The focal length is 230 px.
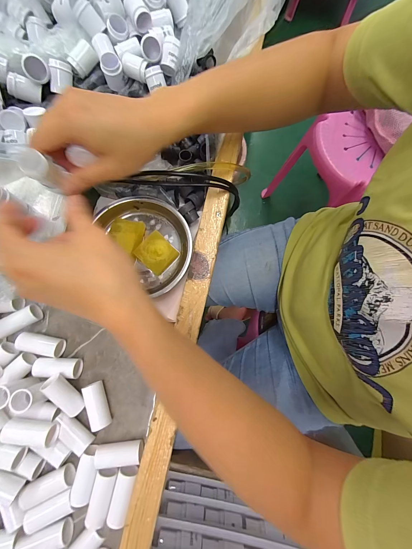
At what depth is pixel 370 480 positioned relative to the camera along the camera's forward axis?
0.515ft

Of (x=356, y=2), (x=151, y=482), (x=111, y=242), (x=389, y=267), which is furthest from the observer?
(x=356, y=2)

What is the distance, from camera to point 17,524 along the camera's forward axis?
8.70 inches

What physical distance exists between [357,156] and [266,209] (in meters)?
0.434

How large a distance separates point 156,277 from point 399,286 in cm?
24.8

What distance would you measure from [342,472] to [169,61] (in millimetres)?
490

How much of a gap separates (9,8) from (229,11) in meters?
0.277

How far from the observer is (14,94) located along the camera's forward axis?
284 mm

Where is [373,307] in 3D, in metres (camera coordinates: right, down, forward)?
(0.153, 0.030, 0.208)

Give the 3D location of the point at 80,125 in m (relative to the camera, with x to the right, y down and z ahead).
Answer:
(-0.103, -0.122, 0.187)

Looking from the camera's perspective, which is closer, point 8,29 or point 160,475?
point 160,475

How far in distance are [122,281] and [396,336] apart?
0.738ft

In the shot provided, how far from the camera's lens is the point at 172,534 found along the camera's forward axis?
30.5 cm

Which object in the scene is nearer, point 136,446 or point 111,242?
point 111,242

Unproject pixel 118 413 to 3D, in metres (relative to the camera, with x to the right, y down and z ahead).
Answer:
(-0.101, 0.160, 0.262)

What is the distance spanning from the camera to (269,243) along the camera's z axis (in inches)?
15.93

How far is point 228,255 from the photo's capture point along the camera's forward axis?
412 mm

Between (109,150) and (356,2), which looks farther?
(356,2)

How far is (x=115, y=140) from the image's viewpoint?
20.2cm

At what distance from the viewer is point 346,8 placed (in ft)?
3.828

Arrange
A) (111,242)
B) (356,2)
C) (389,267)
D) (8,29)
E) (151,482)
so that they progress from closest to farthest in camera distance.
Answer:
(111,242) < (389,267) < (151,482) < (8,29) < (356,2)

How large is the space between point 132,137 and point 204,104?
3.19 inches

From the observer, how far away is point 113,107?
200 millimetres
